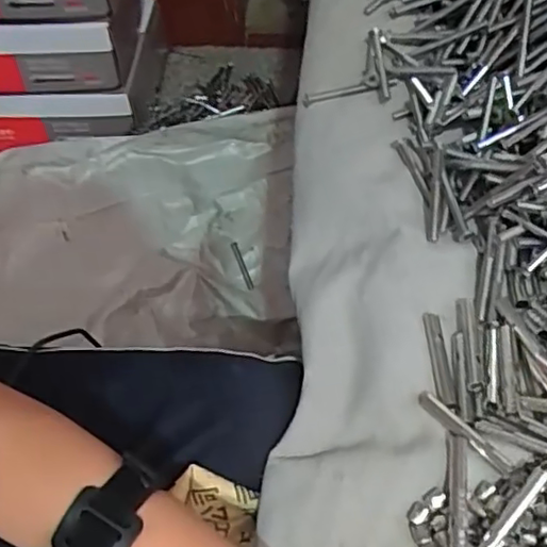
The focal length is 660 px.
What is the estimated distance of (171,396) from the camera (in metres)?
0.416

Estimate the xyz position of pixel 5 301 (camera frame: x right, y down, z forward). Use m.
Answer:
(-0.386, 0.042, 0.934)

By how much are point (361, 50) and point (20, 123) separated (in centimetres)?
72.5

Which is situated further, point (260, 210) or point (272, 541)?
point (260, 210)

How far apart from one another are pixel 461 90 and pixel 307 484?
1.195 ft

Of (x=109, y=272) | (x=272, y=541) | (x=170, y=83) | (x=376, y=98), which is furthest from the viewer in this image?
(x=170, y=83)

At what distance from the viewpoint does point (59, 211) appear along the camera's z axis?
977mm

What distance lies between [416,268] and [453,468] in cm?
15.0

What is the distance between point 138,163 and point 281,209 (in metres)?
0.236

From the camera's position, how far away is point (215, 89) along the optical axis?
127.5 cm

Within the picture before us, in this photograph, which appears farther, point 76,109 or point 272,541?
point 76,109

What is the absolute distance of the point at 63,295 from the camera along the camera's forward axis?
0.936 metres

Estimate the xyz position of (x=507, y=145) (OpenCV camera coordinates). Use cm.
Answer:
(17.7, -9.6, 51.4)

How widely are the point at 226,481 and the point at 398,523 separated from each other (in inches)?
4.21

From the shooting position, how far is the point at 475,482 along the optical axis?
38.0cm

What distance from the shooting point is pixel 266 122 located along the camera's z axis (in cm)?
108.9

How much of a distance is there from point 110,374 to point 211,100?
890 millimetres

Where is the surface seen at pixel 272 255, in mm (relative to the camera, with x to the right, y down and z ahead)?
(-2, -24, 968)

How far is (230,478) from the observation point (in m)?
0.403

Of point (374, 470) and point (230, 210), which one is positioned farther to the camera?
point (230, 210)

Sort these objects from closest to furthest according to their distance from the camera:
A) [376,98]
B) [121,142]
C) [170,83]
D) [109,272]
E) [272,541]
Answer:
[272,541] < [376,98] < [109,272] < [121,142] < [170,83]

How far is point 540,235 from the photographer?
1.524 ft

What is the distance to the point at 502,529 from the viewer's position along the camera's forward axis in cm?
35.3
